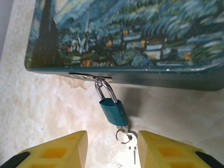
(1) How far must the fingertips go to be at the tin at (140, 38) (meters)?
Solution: 0.066 meters
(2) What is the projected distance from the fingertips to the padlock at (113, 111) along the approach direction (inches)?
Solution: 1.2 inches
